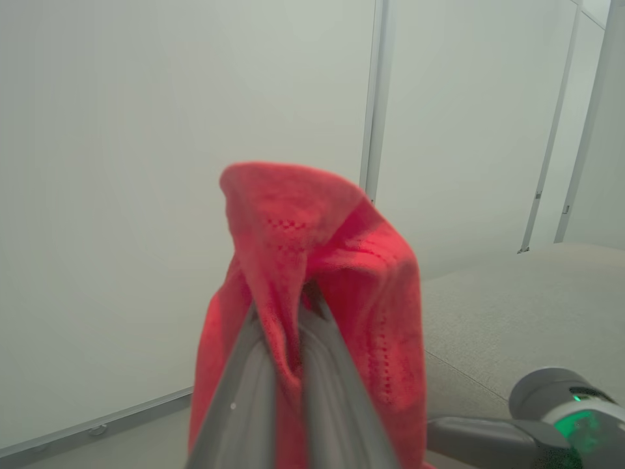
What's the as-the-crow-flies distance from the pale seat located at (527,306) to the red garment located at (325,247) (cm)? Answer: They're about 67.4 centimetres apart.
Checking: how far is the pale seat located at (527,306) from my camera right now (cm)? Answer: Estimated at 62.0 centimetres.
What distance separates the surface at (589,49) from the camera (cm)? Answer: Depth: 121.1 centimetres.
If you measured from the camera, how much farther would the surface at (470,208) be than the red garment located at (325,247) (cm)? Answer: Approximately 115.4 centimetres.
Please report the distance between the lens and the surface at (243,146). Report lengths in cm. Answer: Maybe 66.8 centimetres.
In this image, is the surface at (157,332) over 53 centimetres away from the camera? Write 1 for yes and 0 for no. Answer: 1
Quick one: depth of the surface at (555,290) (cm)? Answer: About 68.7 centimetres.
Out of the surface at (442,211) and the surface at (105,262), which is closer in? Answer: The surface at (105,262).
